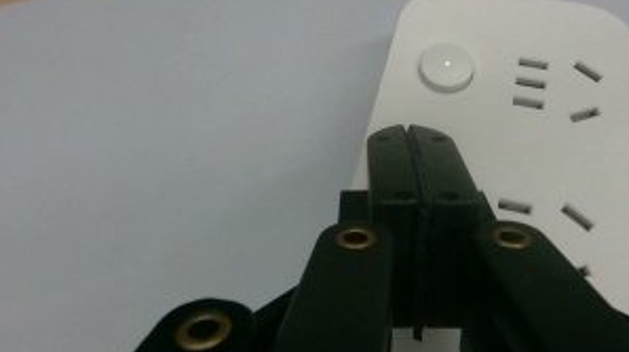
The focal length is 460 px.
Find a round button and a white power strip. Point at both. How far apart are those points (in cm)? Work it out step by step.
Round button: at (446, 66), depth ≈ 12.1 cm
White power strip: at (549, 116), depth ≈ 11.6 cm
Offset in the image plane ≈ 2.9 cm
Depth offset = 12.1 - 11.6 = 0.5 cm
Distance = √(offset in the image plane² + depth offset²) = √(2.9² + 0.5²) = 2.9 cm
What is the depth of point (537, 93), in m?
0.12
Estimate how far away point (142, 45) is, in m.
0.17
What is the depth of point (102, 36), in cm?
17.3
